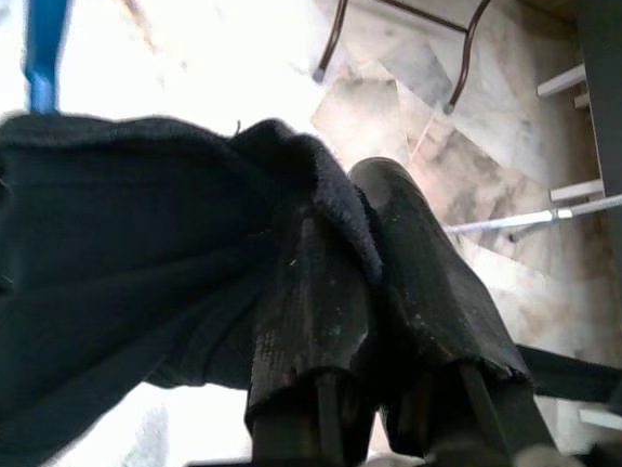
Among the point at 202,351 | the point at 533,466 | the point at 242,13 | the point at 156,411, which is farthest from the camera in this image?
the point at 242,13

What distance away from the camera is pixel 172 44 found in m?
0.933

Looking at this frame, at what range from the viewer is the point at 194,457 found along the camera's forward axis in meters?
0.835

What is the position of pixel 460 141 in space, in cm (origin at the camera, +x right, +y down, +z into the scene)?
(44.6, -27.6, 131.5)

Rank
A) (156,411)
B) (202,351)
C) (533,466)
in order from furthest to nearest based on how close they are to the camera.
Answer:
(156,411), (202,351), (533,466)

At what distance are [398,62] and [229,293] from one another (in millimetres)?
1267

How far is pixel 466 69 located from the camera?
1.235 meters

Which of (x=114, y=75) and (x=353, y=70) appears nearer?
(x=114, y=75)

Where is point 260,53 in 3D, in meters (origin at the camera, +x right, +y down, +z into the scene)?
(-0.119, -0.422, 1.024)

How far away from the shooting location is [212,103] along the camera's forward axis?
955mm

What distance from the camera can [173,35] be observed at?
3.072ft

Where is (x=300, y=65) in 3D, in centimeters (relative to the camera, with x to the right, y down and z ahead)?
(-2.7, -41.1, 107.1)

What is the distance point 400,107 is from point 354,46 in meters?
0.207

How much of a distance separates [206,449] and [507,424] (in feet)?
2.929

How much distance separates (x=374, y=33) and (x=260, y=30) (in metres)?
0.350

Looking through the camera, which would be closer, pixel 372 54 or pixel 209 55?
pixel 209 55

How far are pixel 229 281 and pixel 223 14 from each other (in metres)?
1.047

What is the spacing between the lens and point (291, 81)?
105.2cm

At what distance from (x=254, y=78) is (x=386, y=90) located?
0.387m

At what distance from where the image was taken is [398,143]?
119.1cm

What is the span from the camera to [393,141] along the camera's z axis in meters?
1.183

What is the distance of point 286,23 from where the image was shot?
3.507 feet

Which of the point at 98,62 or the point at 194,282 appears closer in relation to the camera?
the point at 194,282
